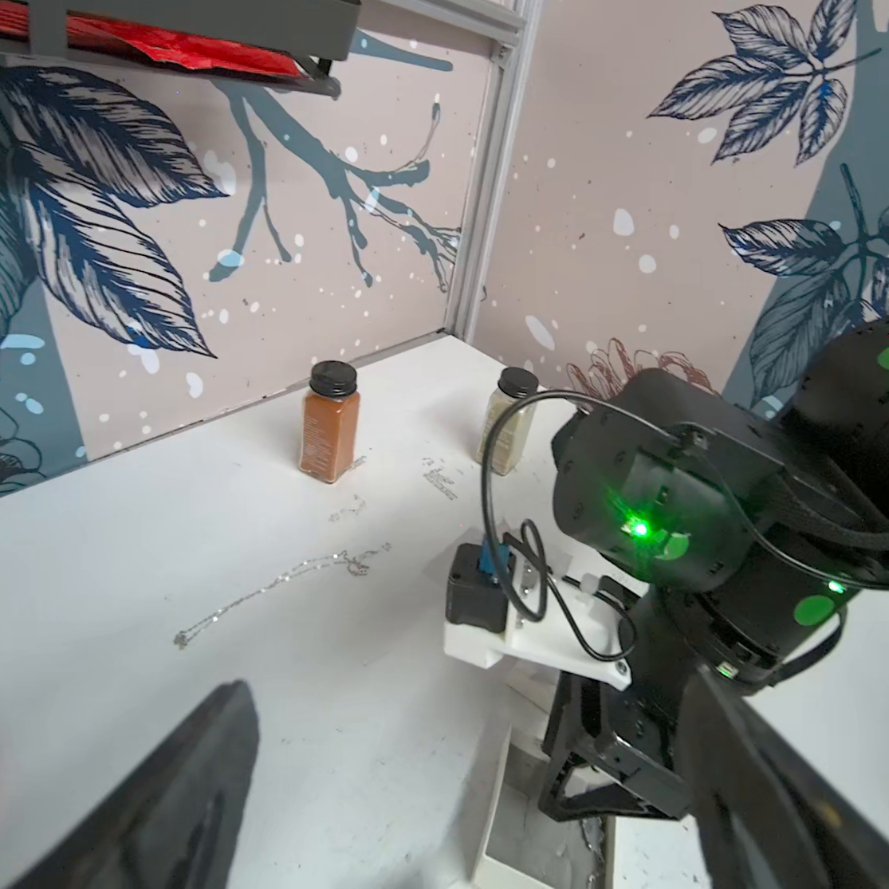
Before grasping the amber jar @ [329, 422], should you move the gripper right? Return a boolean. False
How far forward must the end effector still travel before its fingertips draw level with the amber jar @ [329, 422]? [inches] Approx. 14.7 in.
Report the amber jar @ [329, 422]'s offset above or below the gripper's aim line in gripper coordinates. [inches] Down by 6.0 in.
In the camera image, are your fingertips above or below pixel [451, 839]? Above.
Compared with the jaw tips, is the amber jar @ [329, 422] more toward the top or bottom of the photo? Top.
